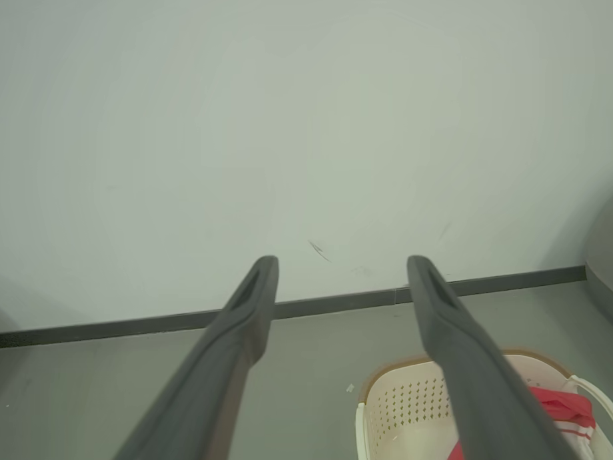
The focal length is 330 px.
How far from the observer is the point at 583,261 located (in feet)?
2.198

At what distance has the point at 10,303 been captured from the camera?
2.478ft

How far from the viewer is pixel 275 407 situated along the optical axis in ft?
1.915

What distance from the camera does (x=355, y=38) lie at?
0.449 m

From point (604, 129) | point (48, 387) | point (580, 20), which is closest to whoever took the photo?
point (580, 20)

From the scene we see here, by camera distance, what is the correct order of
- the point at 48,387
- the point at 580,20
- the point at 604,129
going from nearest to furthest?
the point at 580,20, the point at 604,129, the point at 48,387

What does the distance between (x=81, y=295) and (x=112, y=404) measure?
0.238 m

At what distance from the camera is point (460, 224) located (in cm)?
62.0

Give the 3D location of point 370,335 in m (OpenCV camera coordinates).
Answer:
(0.135, 0.218, 0.677)

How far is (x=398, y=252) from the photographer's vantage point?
663 mm

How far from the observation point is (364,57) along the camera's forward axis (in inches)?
18.17

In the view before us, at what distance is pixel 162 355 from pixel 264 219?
363 mm

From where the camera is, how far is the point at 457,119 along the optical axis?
1.653 feet

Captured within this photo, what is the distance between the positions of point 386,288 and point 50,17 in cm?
72.0

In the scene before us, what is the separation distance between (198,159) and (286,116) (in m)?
0.164

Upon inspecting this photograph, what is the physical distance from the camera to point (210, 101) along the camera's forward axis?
50.9 cm

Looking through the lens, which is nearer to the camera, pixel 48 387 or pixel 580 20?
pixel 580 20

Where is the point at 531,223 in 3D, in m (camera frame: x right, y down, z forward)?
(0.460, -0.012, 0.615)

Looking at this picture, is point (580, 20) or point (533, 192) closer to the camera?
point (580, 20)

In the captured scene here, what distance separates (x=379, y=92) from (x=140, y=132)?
1.245ft

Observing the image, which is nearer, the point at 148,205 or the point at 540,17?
the point at 540,17

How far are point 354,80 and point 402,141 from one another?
5.03 inches

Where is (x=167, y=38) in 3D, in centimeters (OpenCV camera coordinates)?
(-19.1, -26.5, 46.3)
